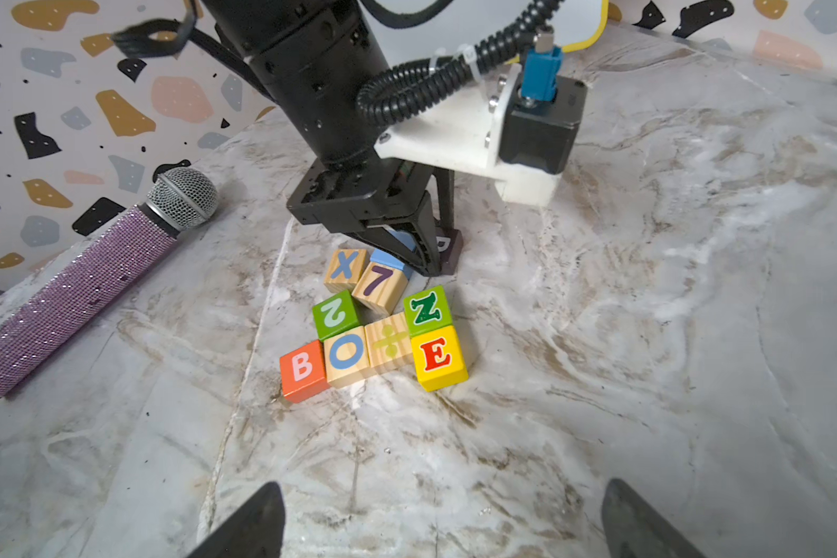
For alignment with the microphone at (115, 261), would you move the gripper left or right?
left
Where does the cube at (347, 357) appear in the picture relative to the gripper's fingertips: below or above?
above
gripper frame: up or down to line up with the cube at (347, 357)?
down
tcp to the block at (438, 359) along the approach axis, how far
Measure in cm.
11.2
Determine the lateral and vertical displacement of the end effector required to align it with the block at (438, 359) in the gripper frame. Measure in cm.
left: 0.5; down: 3.8
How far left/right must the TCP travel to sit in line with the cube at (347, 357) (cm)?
left: 6.4
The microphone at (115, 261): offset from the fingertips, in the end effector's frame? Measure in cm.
left: 28.8; down: 2.4; forward: 22.4
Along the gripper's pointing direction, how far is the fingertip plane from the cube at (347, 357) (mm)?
127
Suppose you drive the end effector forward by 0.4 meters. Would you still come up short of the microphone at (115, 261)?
no
